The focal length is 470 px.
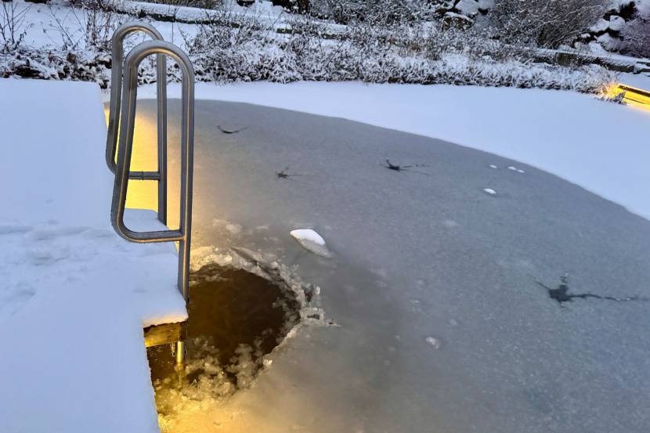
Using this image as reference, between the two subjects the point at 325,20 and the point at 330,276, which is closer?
the point at 330,276

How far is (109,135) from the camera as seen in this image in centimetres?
198

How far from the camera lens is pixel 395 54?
848 cm

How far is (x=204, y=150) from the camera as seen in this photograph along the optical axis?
4.20m

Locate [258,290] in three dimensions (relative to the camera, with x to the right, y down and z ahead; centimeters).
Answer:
(-34, 39, 246)

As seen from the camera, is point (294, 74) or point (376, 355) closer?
point (376, 355)

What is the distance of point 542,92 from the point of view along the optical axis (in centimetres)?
948

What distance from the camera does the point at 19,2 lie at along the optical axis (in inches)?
329

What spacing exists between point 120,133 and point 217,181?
7.18ft

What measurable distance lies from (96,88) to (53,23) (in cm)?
473

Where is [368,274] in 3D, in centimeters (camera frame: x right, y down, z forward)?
(25, 34, 275)

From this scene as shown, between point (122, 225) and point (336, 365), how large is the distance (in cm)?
109

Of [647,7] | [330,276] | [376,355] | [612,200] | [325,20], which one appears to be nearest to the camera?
[376,355]

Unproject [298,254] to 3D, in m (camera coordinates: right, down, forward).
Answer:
(-0.16, 0.23, 2.83)

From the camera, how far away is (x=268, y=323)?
2.24 m

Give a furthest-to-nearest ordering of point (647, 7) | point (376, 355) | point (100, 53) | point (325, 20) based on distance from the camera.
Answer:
point (647, 7) > point (325, 20) > point (100, 53) > point (376, 355)

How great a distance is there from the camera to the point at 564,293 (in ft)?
9.44

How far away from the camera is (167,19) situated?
897 centimetres

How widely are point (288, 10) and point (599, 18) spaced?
10.7m

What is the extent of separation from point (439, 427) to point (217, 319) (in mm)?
1067

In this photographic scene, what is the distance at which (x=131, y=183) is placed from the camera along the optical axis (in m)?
3.23

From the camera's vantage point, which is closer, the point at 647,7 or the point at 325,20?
the point at 325,20

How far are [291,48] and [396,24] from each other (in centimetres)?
334
